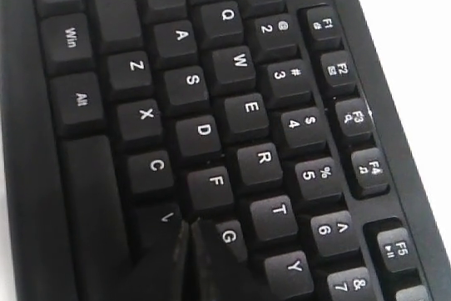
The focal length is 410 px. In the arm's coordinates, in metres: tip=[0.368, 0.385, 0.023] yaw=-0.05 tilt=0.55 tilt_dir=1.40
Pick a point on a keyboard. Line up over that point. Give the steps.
Keyboard: at (169, 97)
Going straight down, the gripper lands at: (184, 267)
Gap right in the picture ~ -0.007 m
Gap up in the picture ~ 0.059 m
Picture right, in the arm's axes = (cos(yaw), sin(yaw)) = (cos(-0.05), sin(-0.05)) = (0.999, -0.050)
Picture up, in the arm's axes = (-sin(yaw), cos(yaw)) = (0.050, 0.999)
Move = gap right * picture right + gap up * picture up = -0.007 * (0.999, -0.050) + 0.059 * (0.050, 0.999) = (-0.004, 0.059) m
Goal = tip + move = (0.368, 0.385) + (-0.004, 0.059) = (0.364, 0.444) m
Length of the move = sqrt((-0.004)**2 + 0.059**2) = 0.059 m
Already lined up (within 0.02 m)? 0.059 >= 0.02, so no
